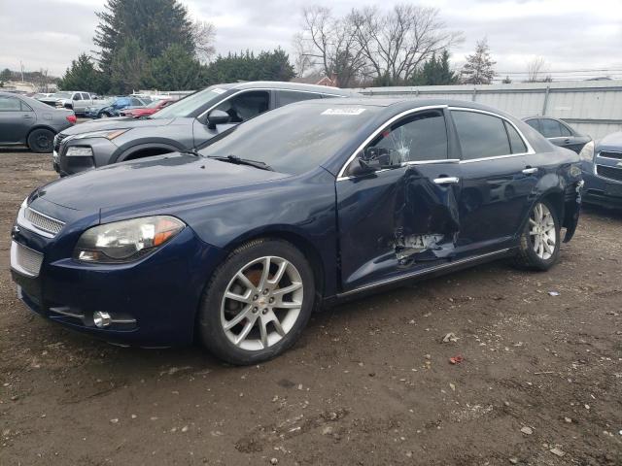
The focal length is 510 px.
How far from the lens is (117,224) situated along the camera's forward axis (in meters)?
2.66

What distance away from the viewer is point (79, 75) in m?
54.4

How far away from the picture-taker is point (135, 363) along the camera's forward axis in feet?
10.1

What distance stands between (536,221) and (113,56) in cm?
6372

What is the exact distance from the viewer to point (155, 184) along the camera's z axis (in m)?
3.07

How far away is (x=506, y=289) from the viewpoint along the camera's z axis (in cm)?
460

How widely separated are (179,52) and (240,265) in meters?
51.8

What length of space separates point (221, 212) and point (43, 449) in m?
1.40

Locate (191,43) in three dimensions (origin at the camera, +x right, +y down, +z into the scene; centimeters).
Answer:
(-1520, -2425, 6569)

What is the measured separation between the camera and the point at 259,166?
3.52m

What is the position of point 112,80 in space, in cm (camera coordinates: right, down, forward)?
(-2100, -1617, 5438)

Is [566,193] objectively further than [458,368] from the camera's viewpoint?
Yes

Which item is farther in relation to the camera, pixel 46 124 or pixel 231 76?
pixel 231 76

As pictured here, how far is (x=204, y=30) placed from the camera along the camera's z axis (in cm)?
7338

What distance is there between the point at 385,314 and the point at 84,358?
2.12 m

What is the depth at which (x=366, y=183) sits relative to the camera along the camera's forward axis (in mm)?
3451

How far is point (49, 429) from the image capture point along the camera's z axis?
8.07ft

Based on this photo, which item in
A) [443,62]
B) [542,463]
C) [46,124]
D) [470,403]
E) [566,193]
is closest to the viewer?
[542,463]

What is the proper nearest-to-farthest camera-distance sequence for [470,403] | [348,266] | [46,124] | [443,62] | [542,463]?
[542,463] → [470,403] → [348,266] → [46,124] → [443,62]

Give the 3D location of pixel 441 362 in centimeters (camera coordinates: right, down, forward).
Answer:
(82, 82, 324)

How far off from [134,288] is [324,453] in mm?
1226

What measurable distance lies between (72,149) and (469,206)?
470 centimetres

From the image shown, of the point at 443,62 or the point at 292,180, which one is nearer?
the point at 292,180
